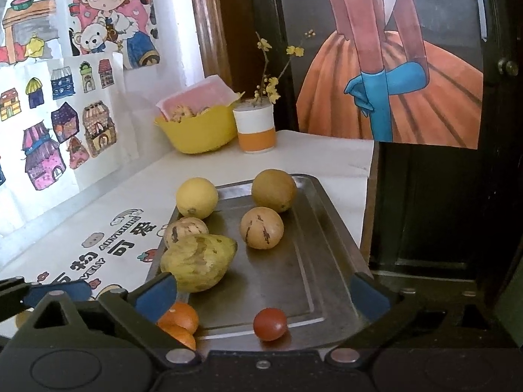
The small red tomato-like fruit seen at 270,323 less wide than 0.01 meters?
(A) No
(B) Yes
A
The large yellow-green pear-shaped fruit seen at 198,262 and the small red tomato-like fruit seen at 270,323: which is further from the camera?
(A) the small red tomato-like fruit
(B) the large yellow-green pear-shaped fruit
B
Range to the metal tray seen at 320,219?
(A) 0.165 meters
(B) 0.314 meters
B
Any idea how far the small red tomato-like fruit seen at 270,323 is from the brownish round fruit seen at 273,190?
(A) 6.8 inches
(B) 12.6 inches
A
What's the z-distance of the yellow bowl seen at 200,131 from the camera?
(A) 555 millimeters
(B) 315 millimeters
A
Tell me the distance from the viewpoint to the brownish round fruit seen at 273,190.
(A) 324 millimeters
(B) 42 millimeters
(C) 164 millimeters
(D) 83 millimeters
A
